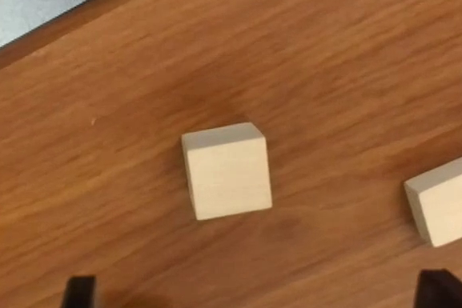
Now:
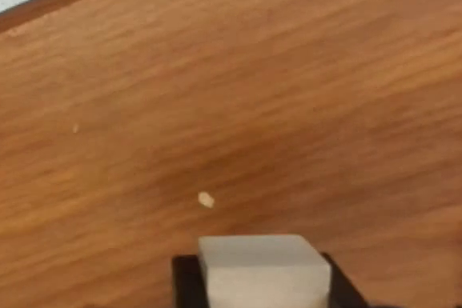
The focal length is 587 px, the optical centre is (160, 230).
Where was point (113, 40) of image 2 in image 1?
[115, 52]
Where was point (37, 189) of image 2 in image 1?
[67, 171]
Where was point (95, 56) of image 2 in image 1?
[102, 65]
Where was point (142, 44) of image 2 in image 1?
[137, 52]
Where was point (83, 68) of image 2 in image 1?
[94, 75]
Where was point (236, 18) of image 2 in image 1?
[206, 25]
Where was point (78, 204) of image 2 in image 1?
[101, 179]
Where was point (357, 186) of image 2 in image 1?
[308, 140]
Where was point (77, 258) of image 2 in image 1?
[104, 220]
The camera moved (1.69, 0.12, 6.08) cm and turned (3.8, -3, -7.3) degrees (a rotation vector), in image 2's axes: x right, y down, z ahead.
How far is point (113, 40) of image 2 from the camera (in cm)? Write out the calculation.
Match in image 1: (115, 52)
Lens distortion: small
Without the rotation = (115, 52) rotated by (-3.8, 3, 7.3) degrees = (166, 92)
Parallax in x = 166 - 113 = 53 px
Pixels from centre = 166 - 160 = 6 px
Depth = (focal length * move right - pixels from centre * move ahead) / parallax = (587 * 1.69 - 6 * 6.08) / 53 = (992.03 - 36.48) / 53 = 955.55 / 53 = 18.0 cm
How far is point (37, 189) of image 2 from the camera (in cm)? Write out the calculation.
Match in image 1: (67, 171)
Lens distortion: small
Without the rotation = (67, 171) rotated by (-3.8, 3, 7.3) degrees = (104, 201)
Parallax in x = 104 - 37 = 67 px
Pixels from centre = 104 - 160 = -56 px
Depth = (focal length * move right - pixels from centre * move ahead) / parallax = (587 * 1.69 - (-56) * 6.08) / 67 = (992.03 - (-340.48)) / 67 = 1332.51 / 67 = 19.9 cm
